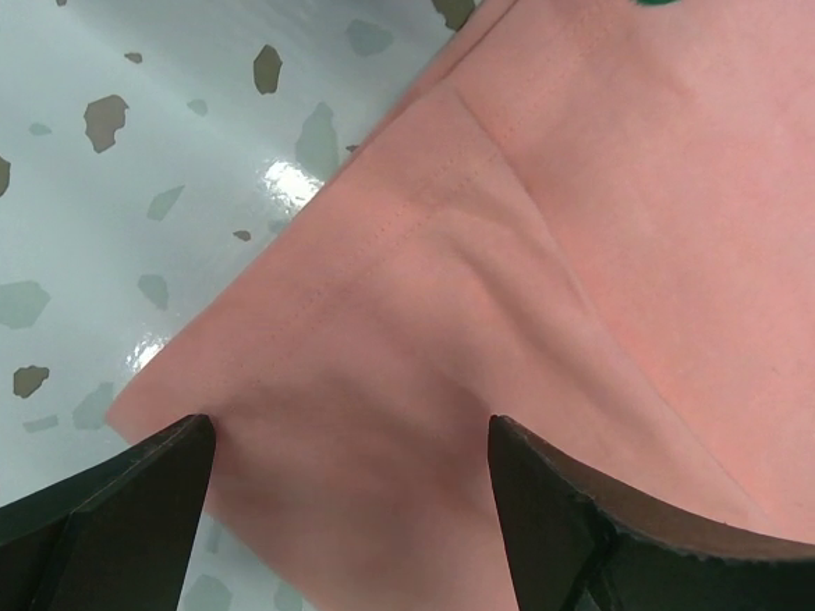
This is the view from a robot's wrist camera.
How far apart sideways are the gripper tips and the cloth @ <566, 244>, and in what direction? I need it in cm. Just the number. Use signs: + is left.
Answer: -6.5
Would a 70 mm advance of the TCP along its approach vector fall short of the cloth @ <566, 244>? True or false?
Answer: False.
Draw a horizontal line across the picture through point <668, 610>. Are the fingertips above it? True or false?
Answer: True.
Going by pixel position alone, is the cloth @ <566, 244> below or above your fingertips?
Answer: Above.
